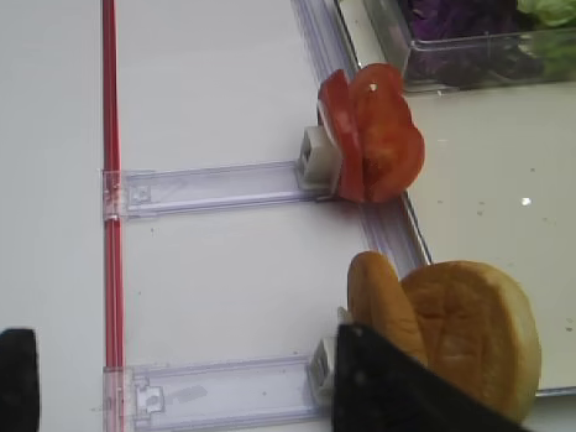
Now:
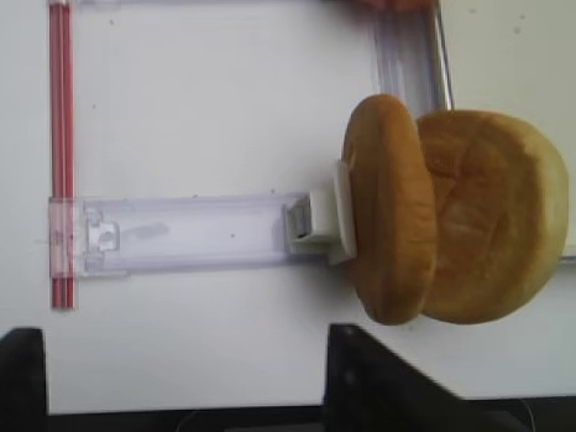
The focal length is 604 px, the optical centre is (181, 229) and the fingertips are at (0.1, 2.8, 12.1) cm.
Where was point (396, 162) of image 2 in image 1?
[379, 292]
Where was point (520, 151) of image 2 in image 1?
[485, 283]
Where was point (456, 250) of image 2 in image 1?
[455, 376]
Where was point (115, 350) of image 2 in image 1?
out of view
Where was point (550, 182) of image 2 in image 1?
[512, 303]
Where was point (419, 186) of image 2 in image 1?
[400, 306]
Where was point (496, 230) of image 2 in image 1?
[483, 353]
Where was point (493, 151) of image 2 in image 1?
[465, 288]
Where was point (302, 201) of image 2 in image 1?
[318, 351]
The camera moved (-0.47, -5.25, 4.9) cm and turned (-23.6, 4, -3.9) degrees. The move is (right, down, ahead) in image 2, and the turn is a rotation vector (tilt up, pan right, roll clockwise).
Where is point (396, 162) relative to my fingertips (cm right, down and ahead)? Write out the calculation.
Match in image 1: (379, 292)
Lens distortion: small
Corrected for the turn = (379, 292) rotated by (23.6, -4, 3.9) degrees = (343, 51)
Disparity in y = 51 - 162 = -111 px
Pixels from centre = 51 - 229 = -178 px
Depth = (focal length * move down - pixels from centre * move ahead) / disparity = (604 * (-5.25) - (-178) * 4.9) / (-111) = (-3171 - (-872.2)) / (-111) = -2298.8 / (-111) = 20.7 cm
Right of the camera = (x - centre x) * depth / focal length = (396 - 181) * 20.7 / 604 = 7.4 cm
Down from the camera = (y - centre y) * depth / focal length = (162 - 229) * 20.7 / 604 = -2.3 cm
From the fingertips = (right, down, depth) - fingertips = (7.4, -2.3, 20.7) - (0.1, 2.8, 12.1) = (7.3, -5.1, 8.6) cm
Between the fingers? no
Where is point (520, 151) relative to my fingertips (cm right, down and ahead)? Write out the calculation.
Match in image 1: (485, 283)
Lens distortion: small
Corrected for the turn = (485, 283) rotated by (23.6, -4, 3.9) degrees = (449, 50)
Disparity in y = 50 - 151 = -101 px
Pixels from centre = 50 - 229 = -179 px
Depth = (focal length * move down - pixels from centre * move ahead) / disparity = (604 * (-5.25) - (-179) * 4.9) / (-101) = (-3171 - (-877.1)) / (-101) = -2293.9 / (-101) = 22.7 cm
Right of the camera = (x - centre x) * depth / focal length = (520 - 181) * 22.7 / 604 = 12.7 cm
Down from the camera = (y - centre y) * depth / focal length = (151 - 229) * 22.7 / 604 = -2.9 cm
From the fingertips = (right, down, depth) - fingertips = (12.7, -2.9, 22.7) - (0.1, 2.8, 12.1) = (12.6, -5.7, 10.6) cm
Between the fingers? no
